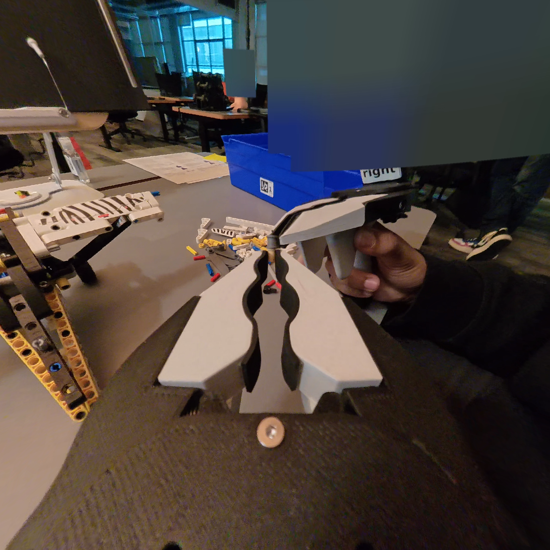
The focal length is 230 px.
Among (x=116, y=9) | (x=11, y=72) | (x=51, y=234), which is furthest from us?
(x=116, y=9)

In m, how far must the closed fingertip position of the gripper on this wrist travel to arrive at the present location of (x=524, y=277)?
0.26

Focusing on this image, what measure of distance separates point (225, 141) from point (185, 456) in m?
0.56

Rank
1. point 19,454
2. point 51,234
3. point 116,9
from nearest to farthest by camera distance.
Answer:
point 19,454, point 51,234, point 116,9

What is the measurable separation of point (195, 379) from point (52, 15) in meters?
0.57

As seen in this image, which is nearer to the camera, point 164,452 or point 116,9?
point 164,452

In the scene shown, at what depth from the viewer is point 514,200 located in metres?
1.47

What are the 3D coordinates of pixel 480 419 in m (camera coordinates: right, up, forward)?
(0.169, -0.119, 0.189)

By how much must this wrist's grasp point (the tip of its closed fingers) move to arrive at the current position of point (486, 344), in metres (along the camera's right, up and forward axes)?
(0.208, -0.082, 0.074)

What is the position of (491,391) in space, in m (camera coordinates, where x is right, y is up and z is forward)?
(0.205, -0.110, 0.219)

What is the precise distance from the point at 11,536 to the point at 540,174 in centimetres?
221.2

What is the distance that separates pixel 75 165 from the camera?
0.49 m

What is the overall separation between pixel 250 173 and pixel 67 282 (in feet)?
1.26

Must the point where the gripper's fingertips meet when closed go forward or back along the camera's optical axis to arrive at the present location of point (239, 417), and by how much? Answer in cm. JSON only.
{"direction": "back", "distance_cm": 10.0}

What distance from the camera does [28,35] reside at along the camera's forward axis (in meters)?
0.32

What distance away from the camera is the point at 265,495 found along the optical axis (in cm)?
4.2

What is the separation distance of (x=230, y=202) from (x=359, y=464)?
48.0 centimetres

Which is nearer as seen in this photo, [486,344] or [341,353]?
[341,353]

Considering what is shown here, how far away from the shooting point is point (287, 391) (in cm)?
18.3

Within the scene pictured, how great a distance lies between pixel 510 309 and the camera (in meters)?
0.22

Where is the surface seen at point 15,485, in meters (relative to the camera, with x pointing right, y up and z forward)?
(-0.148, -0.120, 0.132)

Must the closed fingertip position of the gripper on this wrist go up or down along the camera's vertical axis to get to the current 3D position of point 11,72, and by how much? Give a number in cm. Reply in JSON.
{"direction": "up", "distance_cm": 25.6}

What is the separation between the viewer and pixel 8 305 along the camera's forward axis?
147 millimetres

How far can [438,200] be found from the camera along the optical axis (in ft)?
8.21

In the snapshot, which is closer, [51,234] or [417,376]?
[417,376]

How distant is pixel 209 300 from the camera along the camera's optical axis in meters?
0.09

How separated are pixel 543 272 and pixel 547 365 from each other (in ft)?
7.43
